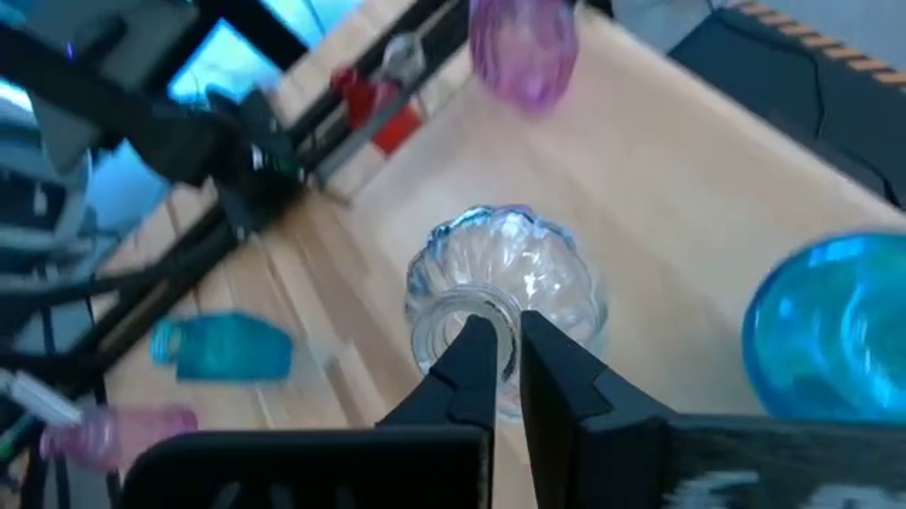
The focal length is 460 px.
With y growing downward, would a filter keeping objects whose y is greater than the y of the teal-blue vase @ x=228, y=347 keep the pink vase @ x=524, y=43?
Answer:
no
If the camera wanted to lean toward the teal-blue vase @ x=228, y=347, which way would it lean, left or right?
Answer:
left
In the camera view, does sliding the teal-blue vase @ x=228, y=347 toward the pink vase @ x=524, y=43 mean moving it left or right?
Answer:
right
